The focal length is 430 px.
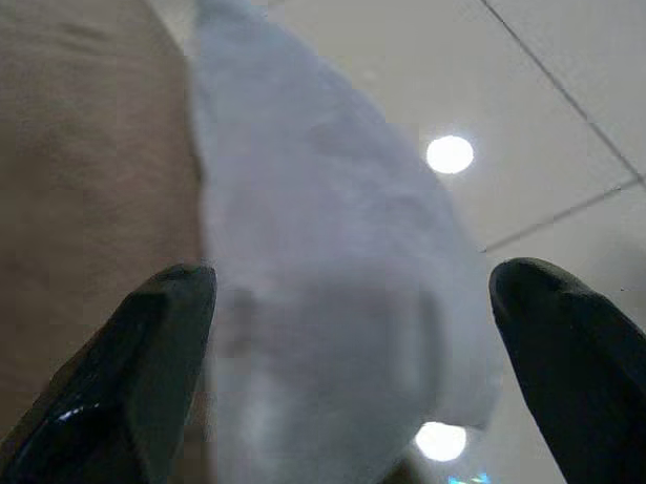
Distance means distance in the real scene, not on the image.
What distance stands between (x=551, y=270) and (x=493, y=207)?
49.5 centimetres

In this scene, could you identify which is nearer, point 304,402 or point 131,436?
point 131,436

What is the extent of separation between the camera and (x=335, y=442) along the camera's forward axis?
0.14 m

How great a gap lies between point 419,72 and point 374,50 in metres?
0.08

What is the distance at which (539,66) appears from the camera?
1.977 ft

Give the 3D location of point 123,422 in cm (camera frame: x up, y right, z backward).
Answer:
(-2.6, -2.9, -6.3)

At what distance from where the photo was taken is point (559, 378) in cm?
7.9

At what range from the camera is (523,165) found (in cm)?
56.2

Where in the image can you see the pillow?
(328, 271)

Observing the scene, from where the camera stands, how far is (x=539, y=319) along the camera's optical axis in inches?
3.35

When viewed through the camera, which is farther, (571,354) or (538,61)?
(538,61)

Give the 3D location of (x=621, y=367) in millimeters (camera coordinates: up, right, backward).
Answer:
(-19, 44, -64)

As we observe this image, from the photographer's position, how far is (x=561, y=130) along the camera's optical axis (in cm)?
56.8

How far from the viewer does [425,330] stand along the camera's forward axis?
163 mm

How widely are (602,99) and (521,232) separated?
222 millimetres

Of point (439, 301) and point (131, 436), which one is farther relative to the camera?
point (439, 301)

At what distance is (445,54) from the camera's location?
63.3cm

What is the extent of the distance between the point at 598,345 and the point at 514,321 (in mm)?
29
